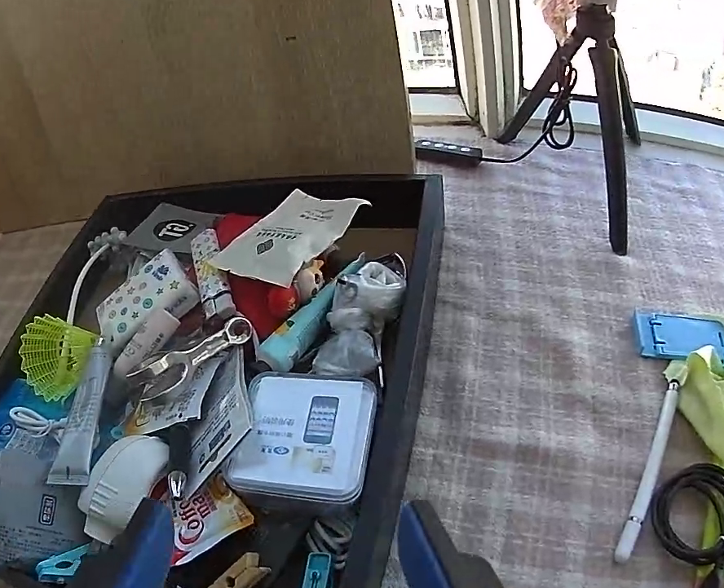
What distance separates the black tray near (417,357) from the camera? Report lengths in centimetres. Tell me briefly.
=> About 27.3 centimetres from the camera.
What depth would a depth sensor at the camera report for the checked table near (529,363)? Report lengths in centimetres. Tell me briefly.
=> Approximately 30.8 centimetres.
i need the depth for the white pen near (657,453)
Report lengths in centimetres. Tell me briefly.
=> Somewhere near 24.9 centimetres.
How far do you reckon the blue phone stand near (684,333) is from the spot at pixel (85,210)? Report lengths in centimetres. Tell me briefly.
=> I get 58.9 centimetres.
If I'm looking through this camera, how far away is the blue phone stand near (684,333)? Report lengths in centimetres. Tell me briefly.
=> Roughly 29.8 centimetres.
